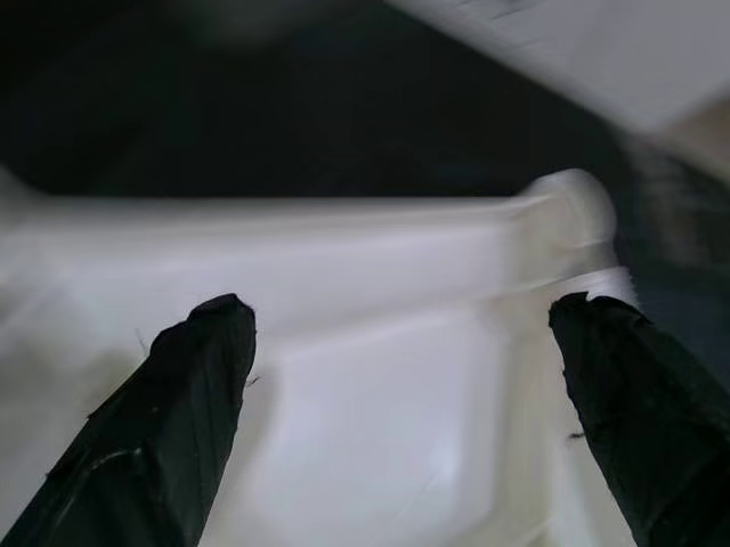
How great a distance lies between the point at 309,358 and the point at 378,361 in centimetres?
3.7

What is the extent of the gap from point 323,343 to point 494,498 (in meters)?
0.123

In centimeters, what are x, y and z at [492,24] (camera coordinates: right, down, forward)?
(10.0, -19.4, 36.8)

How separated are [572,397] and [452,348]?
0.155 metres

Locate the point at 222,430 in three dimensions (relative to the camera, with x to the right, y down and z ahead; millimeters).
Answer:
(-26, 30, 85)

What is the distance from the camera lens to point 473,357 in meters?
0.258

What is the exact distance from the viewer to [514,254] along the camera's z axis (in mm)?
291

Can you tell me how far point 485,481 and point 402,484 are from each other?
51 millimetres

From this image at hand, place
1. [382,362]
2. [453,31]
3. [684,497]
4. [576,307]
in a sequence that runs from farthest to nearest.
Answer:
1. [453,31]
2. [382,362]
3. [576,307]
4. [684,497]

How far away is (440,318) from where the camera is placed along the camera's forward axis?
254 mm

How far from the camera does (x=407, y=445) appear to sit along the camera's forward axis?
8.85 inches

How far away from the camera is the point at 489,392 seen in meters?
0.256

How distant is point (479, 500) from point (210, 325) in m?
0.203

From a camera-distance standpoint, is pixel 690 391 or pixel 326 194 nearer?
pixel 690 391

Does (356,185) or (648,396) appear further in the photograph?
(356,185)

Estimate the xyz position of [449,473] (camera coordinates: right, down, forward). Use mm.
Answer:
(42, 103, 232)

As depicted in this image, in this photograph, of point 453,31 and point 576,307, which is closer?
point 576,307

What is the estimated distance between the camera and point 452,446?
0.237m

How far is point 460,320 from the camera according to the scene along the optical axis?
0.852ft

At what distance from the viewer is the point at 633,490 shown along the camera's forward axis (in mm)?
76

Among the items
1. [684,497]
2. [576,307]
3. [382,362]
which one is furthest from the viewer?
[382,362]

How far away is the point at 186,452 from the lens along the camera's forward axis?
6.9 cm

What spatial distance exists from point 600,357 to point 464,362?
0.566ft
